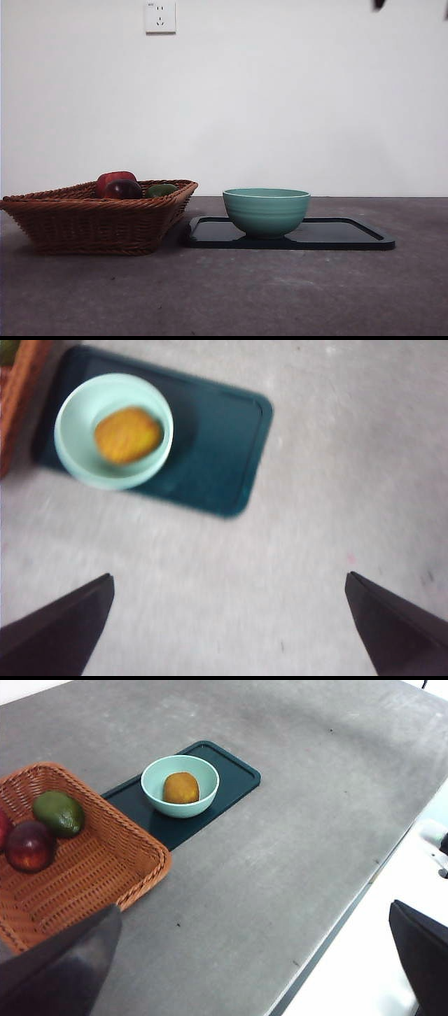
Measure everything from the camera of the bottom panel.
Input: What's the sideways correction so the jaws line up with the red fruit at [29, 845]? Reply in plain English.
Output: Around 28.8 cm left.
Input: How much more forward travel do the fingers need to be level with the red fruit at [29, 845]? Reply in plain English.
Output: 31.6 cm.
